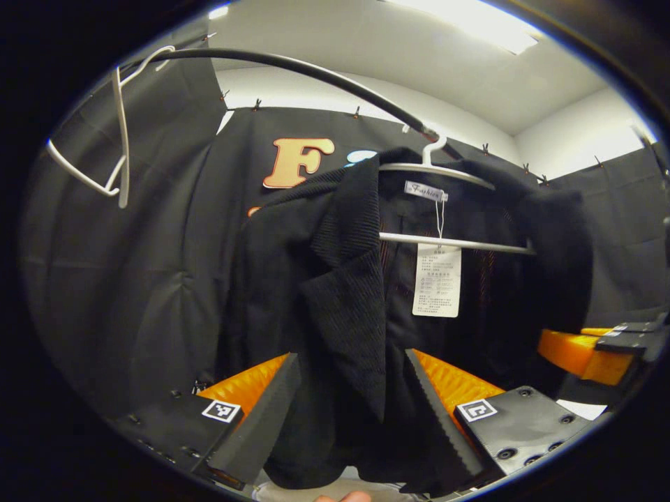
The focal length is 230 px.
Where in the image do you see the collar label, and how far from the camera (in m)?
(424, 190), 0.240 m

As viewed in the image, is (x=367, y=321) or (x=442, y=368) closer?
(x=442, y=368)

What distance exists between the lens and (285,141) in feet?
3.10

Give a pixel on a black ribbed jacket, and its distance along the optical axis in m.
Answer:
(353, 292), 0.192 m

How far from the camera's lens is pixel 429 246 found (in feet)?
0.75

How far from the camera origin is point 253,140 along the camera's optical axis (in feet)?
3.09

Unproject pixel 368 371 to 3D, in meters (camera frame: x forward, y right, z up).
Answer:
(0.174, 0.028, -0.124)

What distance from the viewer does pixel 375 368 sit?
0.17 m

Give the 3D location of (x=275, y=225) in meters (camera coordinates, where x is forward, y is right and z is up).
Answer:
(0.209, -0.058, 0.028)

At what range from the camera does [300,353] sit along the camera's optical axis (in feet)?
0.64

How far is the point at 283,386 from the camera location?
103 mm

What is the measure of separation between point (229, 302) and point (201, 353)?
32.53 inches

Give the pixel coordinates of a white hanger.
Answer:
(443, 168)

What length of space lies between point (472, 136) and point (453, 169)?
1.99m

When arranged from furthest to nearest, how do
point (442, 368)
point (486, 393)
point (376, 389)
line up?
point (376, 389)
point (442, 368)
point (486, 393)

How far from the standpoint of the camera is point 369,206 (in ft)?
0.66

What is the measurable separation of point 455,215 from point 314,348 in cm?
22.6

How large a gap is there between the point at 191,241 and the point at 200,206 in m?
0.18

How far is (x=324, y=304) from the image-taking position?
0.20 meters

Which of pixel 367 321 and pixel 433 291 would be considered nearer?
pixel 367 321
